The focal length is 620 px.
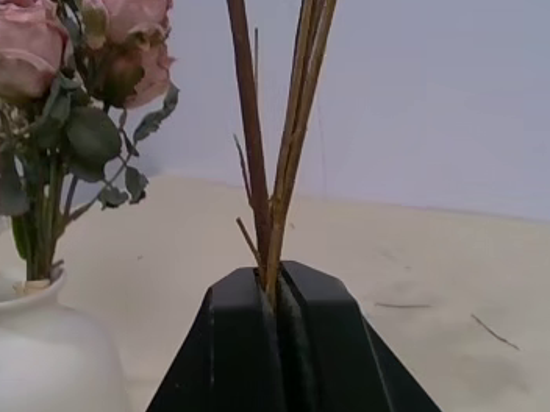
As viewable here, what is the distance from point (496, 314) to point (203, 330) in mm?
450

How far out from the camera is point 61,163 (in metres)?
0.259

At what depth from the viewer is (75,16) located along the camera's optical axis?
0.812ft

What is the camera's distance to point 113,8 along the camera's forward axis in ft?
0.813

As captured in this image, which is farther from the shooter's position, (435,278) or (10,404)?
(435,278)

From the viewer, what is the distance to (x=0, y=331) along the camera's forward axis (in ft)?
0.830

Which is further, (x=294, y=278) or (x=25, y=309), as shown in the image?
(x=25, y=309)

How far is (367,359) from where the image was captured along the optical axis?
0.069 m

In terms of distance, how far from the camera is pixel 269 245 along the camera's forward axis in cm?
9.8

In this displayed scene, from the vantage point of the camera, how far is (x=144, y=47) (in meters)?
0.259

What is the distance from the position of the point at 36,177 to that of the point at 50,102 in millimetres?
34

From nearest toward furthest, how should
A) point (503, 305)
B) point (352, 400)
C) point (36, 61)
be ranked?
point (352, 400)
point (36, 61)
point (503, 305)

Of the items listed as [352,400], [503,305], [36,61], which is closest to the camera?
[352,400]

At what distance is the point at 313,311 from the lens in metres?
0.076

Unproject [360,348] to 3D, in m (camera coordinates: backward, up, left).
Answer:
(-0.070, -0.016, -0.010)

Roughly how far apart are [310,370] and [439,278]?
1.676 feet

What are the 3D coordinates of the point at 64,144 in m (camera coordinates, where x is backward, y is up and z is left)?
(-0.255, 0.026, 0.089)

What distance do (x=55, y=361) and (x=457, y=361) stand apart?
281 millimetres

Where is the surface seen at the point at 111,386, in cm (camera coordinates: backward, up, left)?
(-26.7, -8.1, 7.4)

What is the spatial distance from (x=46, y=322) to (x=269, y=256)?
194 mm

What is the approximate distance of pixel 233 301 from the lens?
7.7 cm

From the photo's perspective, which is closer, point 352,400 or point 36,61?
point 352,400

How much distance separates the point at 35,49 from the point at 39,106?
0.025 metres
